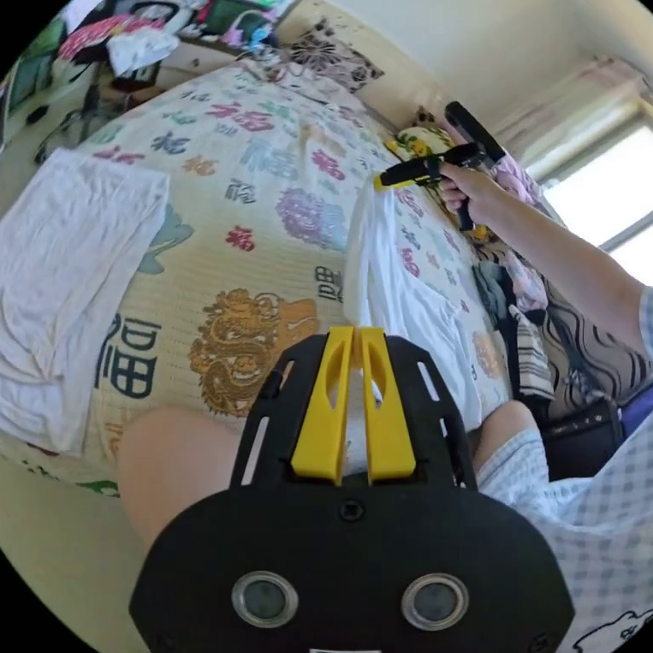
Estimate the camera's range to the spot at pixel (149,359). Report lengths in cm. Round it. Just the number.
23
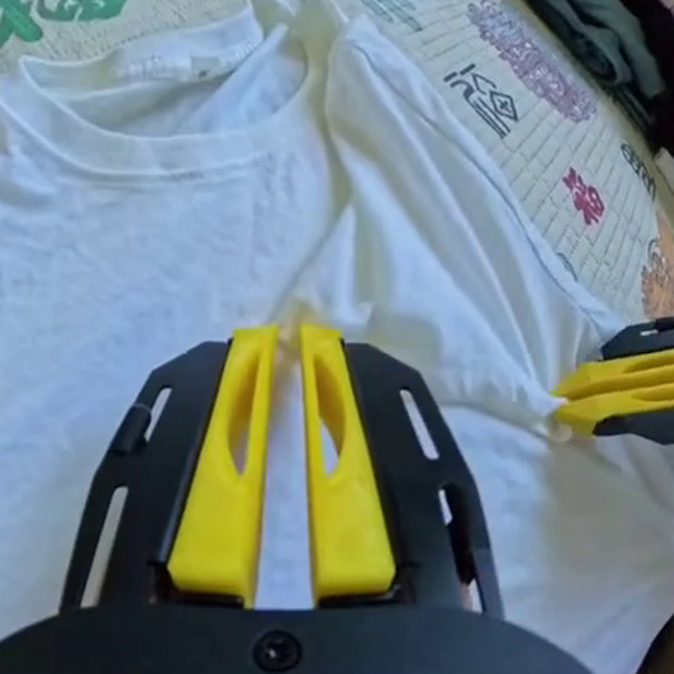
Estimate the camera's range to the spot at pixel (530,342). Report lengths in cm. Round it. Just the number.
24
